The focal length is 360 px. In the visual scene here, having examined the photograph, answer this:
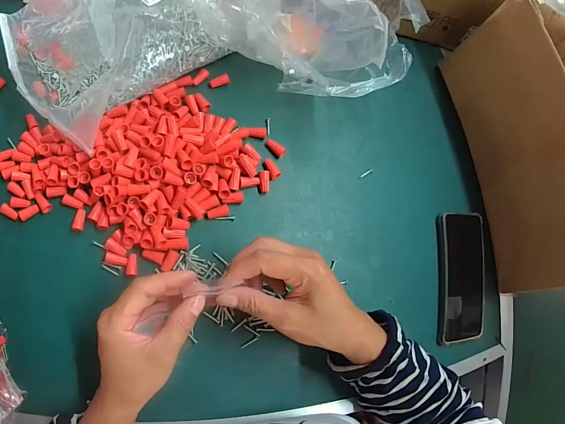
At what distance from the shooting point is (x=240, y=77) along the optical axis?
1.332 feet

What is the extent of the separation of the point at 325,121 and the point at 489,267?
303 millimetres

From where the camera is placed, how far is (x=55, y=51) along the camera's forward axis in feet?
1.111

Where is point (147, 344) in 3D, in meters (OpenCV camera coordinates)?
(-0.097, 0.103, 0.247)

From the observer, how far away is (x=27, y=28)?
27.5cm

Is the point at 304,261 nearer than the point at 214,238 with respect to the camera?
Yes

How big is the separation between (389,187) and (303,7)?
0.228 metres

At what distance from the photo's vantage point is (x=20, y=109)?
32.4 centimetres

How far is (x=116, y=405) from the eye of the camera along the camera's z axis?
238mm

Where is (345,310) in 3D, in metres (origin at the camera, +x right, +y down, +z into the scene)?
(0.053, 0.078, 0.282)

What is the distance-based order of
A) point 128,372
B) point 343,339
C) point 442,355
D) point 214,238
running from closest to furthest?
1. point 128,372
2. point 343,339
3. point 214,238
4. point 442,355

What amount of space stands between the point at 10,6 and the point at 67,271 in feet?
1.292

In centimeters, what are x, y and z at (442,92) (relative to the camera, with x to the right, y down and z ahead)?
(25.3, -17.0, 49.3)

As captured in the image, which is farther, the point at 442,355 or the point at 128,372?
the point at 442,355

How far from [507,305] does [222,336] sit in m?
0.415

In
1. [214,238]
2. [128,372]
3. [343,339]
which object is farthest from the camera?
[214,238]

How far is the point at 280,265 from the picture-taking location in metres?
0.272

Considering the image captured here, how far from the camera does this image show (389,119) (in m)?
0.456

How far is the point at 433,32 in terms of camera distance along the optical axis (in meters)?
0.479

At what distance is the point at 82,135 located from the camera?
0.307 meters

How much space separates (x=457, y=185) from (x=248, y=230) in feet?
0.992

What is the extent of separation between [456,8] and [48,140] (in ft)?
1.873

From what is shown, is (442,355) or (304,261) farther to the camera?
(442,355)
